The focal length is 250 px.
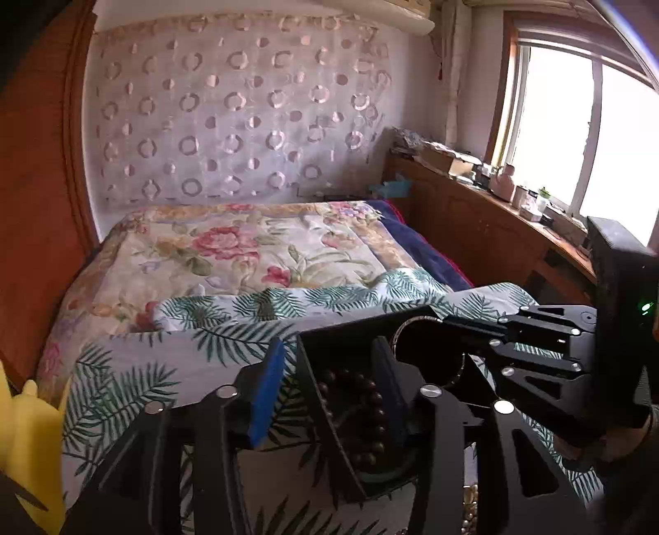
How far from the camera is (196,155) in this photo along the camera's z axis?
1461 millimetres

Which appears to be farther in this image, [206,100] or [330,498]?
[206,100]

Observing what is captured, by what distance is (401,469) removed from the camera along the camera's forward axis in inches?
5.64

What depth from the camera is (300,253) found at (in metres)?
0.90

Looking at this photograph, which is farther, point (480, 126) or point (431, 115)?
point (431, 115)

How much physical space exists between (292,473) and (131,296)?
0.69 m

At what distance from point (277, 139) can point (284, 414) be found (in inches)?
73.58

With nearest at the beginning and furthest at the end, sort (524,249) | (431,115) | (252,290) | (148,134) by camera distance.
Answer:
1. (252,290)
2. (524,249)
3. (148,134)
4. (431,115)

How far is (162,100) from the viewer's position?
110.3cm

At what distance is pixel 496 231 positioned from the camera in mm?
1177

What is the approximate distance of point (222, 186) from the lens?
5.510ft

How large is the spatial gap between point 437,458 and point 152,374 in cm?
23.9

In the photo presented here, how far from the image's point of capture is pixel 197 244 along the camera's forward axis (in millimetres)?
869

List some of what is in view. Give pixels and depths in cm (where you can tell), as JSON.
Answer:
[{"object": "leaf-patterned cloth", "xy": [198, 342], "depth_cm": 22.4}, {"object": "brown bead bracelet", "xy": [363, 416]}, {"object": "black box", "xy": [313, 362]}]

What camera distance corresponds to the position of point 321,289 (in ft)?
2.42

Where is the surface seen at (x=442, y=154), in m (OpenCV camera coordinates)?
(0.770, -0.856, 1.454)

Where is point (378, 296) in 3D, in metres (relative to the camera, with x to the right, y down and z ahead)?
(0.137, 0.045, 0.693)

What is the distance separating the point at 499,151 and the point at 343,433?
210.9cm
